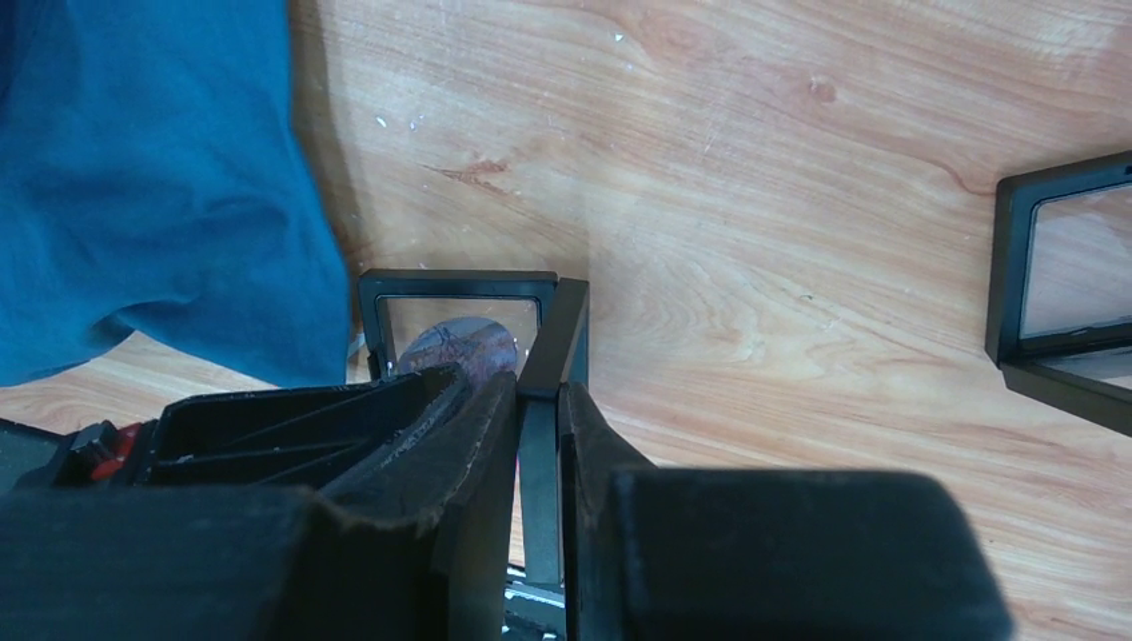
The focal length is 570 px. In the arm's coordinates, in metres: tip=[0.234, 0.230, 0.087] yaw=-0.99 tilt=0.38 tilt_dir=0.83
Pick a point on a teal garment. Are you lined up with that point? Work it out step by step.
Teal garment: pixel (167, 237)
Where the gripper would land: (549, 338)
Error right in the image ≈ -0.142 m
Error up in the image ≈ 0.017 m
Image right, in the arm's axes = (cos(yaw), sin(yaw)) = (cos(-0.99), sin(-0.99)) = (0.549, -0.836)
Image up, in the arm's axes = (-sin(yaw), cos(yaw)) = (0.836, 0.549)
Move = error right × image right + error up × image up = -0.142 × (0.549, -0.836) + 0.017 × (0.836, 0.549) = (-0.064, 0.128) m
Goal = tip + move = (0.234, 0.230) + (-0.064, 0.128) = (0.170, 0.358) m
Length of the move = √((-0.064)² + 0.128²) = 0.143 m
Lined up (within 0.02 m)? 0.143 ≥ 0.02, so no
